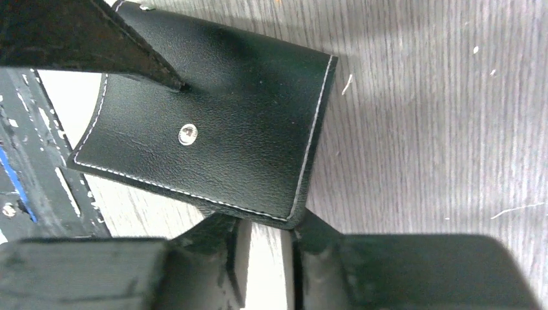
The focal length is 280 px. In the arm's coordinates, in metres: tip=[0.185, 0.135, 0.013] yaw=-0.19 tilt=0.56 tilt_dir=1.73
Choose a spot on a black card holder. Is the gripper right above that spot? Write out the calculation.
Black card holder: pixel (252, 101)
Spot straight below the gripper: (268, 186)
Offset right in the image ≈ 0.001 m
Offset up in the image ≈ 0.052 m
Image right, in the arm's axes = (cos(yaw), sin(yaw)) = (cos(-0.19), sin(-0.19)) = (0.982, -0.189)
Image up, in the arm's axes = (-sin(yaw), cos(yaw)) = (0.189, 0.982)
Move = offset right × image right + offset up × image up = 0.001 × (0.982, -0.189) + 0.052 × (0.189, 0.982) = (0.011, 0.051) m
New position = tip + move = (0.185, 0.135) + (0.011, 0.051) = (0.196, 0.186) m
Distance to move = √(0.011² + 0.051²) = 0.052 m
Lined up (within 0.02 m)? 0.052 ≥ 0.02, so no
